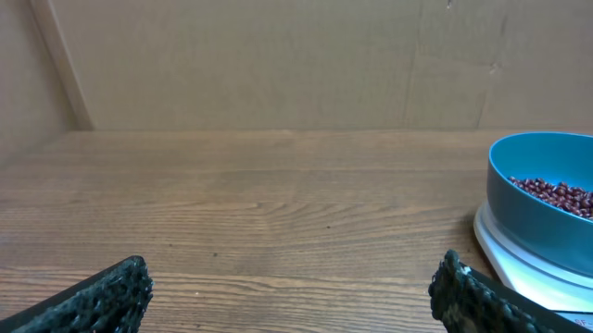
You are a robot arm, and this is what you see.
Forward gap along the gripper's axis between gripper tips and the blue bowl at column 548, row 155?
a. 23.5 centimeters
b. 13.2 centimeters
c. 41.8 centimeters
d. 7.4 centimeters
a. 23.5 centimeters

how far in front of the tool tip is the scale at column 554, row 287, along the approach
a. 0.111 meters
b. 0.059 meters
a. 0.111 meters

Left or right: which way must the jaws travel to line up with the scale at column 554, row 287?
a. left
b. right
b. right

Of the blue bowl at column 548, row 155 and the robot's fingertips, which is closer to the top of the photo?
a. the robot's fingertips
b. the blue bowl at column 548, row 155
b. the blue bowl at column 548, row 155

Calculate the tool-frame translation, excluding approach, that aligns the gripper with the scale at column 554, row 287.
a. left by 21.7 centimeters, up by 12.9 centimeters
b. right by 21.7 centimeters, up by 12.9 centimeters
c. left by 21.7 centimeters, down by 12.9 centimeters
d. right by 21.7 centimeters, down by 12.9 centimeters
d. right by 21.7 centimeters, down by 12.9 centimeters

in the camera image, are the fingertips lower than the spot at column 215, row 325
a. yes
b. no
b. no

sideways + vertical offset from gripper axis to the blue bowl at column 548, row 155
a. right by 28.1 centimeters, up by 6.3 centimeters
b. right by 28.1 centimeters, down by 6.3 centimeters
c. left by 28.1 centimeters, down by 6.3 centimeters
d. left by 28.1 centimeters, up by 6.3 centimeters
b. right by 28.1 centimeters, down by 6.3 centimeters

